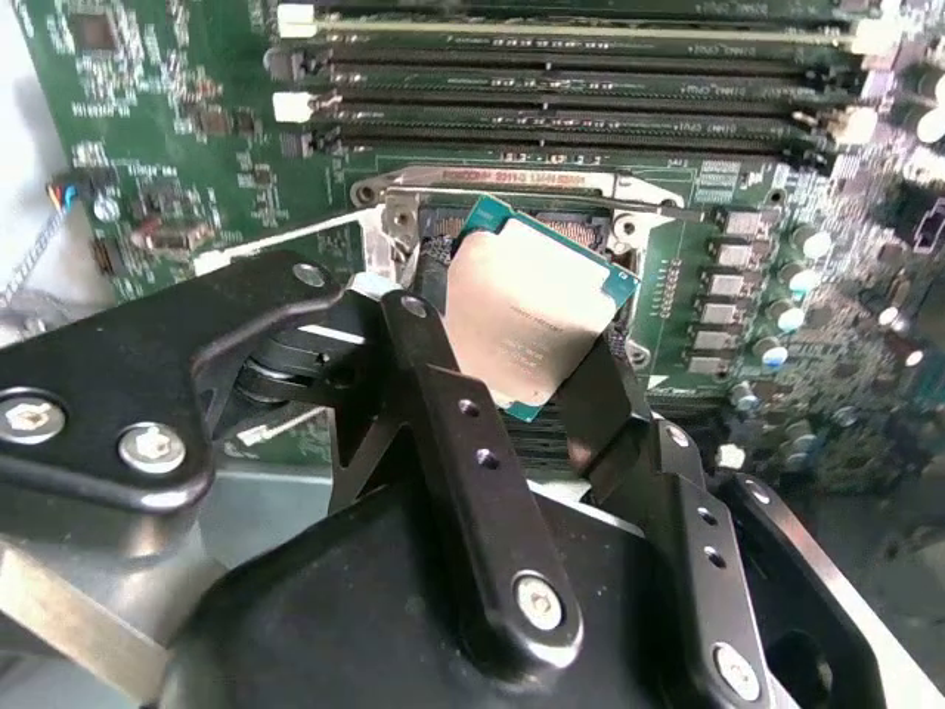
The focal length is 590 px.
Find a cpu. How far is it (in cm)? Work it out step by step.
Location: (532, 316)
Edges: (448, 272), (587, 353)
Size in the image = √((587 - 448)² + (353 - 272)²) = 161 px
Actual size ≈ 4.1 cm
Depth = focal length × actual size / size in the image = 590 × 4.1 / 161 = 15.0 cm
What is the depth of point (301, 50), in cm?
14.9
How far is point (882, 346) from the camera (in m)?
0.20
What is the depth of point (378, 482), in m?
0.09
